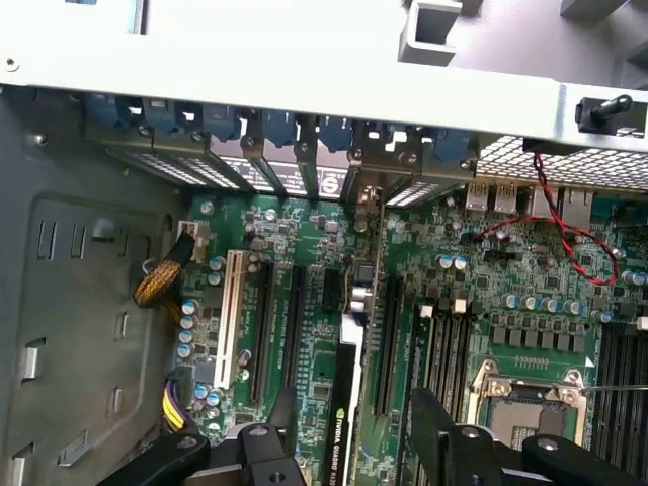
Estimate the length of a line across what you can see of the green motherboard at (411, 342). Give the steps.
Physical span ≈ 27.2 cm
Edges: (180, 338), (600, 346)
Span in pixels = sqrt((600 - 180)^2 + (346 - 338)^2) = 420 px
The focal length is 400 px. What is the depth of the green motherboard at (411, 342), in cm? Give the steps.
Depth = focal length * physical span / span in pixels = 400 * 27.2 / 420 = 25.9 cm
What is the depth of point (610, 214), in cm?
25.4
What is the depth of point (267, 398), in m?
0.259
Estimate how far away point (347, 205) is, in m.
0.260
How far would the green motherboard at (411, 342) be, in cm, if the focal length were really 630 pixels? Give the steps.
Depth = focal length * physical span / span in pixels = 630 * 27.2 / 420 = 40.8 cm
